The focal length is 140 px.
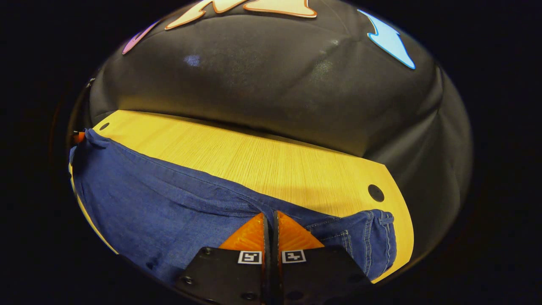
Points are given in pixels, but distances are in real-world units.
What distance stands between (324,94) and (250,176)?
210mm

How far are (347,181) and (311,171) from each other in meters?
0.083

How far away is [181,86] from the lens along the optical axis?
0.201 meters

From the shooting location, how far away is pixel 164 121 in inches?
9.81

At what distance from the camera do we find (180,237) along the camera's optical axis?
3.79 inches

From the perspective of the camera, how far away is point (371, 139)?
280mm

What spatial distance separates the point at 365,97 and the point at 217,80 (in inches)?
11.49

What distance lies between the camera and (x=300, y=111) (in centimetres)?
24.4

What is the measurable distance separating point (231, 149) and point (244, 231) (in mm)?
168

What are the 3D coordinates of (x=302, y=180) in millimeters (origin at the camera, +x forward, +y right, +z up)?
(213, 51, -45)

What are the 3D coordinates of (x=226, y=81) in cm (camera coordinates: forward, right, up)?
(20.2, -8.2, 15.4)

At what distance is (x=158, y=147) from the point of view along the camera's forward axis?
0.621ft

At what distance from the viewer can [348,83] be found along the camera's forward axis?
0.190 m

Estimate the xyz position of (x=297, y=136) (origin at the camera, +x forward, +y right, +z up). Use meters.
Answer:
(0.293, 0.057, 0.048)

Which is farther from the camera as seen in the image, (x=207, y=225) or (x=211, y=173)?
(x=211, y=173)

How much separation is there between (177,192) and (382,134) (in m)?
0.452

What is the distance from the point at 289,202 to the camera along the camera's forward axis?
175mm

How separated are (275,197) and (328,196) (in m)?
0.090

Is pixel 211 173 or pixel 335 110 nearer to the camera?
pixel 211 173

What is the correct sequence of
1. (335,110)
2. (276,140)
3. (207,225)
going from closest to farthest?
(207,225) < (335,110) < (276,140)

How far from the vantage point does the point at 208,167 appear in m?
0.191

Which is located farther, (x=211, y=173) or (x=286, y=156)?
(x=286, y=156)

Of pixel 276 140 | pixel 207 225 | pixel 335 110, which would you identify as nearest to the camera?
pixel 207 225
